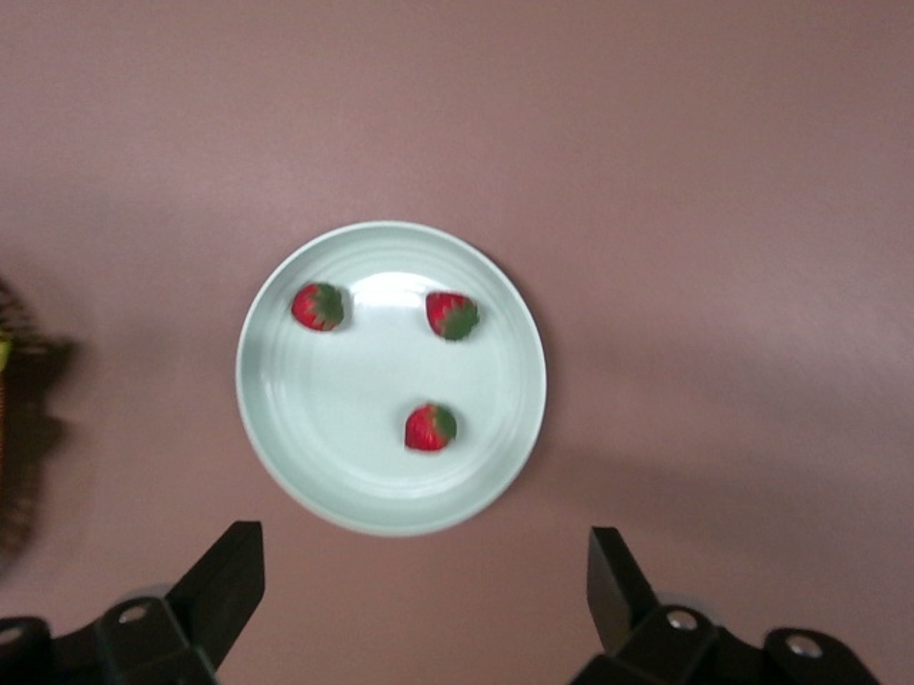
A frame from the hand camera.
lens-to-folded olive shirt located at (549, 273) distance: Folded olive shirt not found.
